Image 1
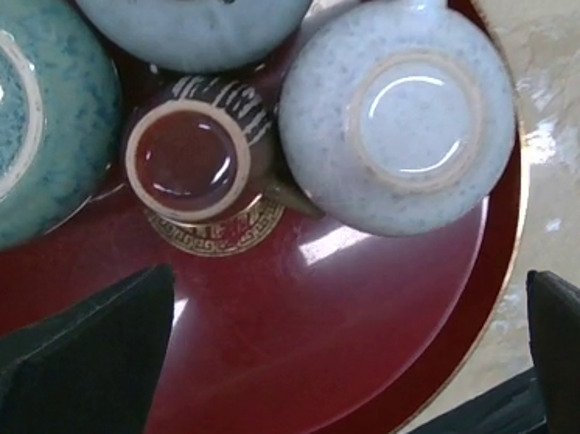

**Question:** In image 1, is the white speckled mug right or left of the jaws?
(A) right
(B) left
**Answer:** A

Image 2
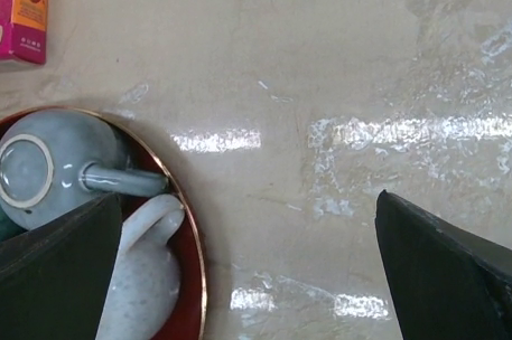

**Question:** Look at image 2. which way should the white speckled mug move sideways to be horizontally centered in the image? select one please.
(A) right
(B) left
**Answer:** A

